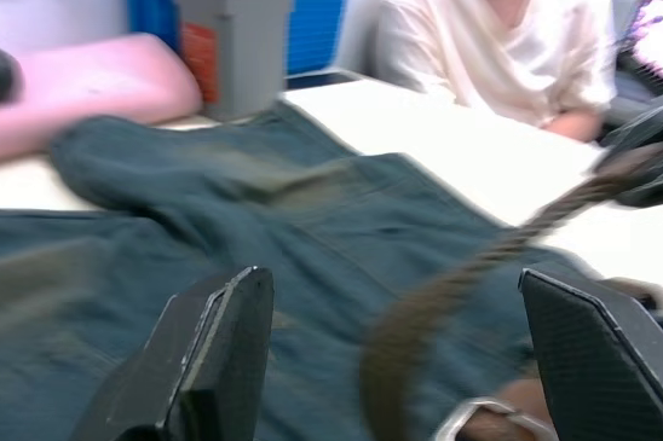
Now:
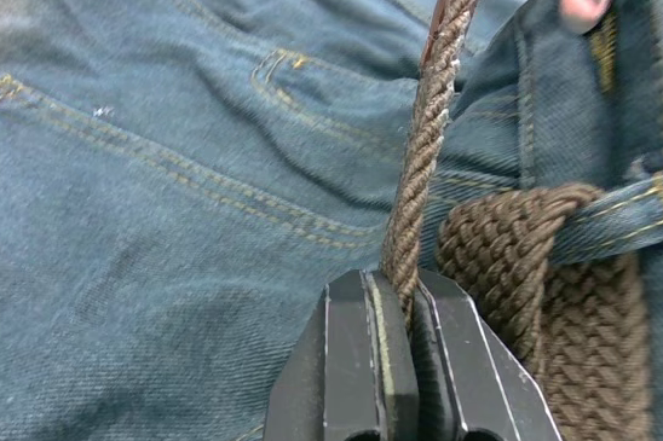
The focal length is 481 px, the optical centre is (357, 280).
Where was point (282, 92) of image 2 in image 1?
hidden
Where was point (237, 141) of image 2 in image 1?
hidden
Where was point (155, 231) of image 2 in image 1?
out of view
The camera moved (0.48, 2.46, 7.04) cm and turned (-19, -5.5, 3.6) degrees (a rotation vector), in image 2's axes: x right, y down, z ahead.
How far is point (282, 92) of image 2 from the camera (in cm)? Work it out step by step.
In image 1: hidden, so can't triangulate
Depth by eye ~ 17.6 cm
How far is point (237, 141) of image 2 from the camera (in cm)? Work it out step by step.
In image 1: hidden, so can't triangulate
Depth by eye ~ 16.2 cm
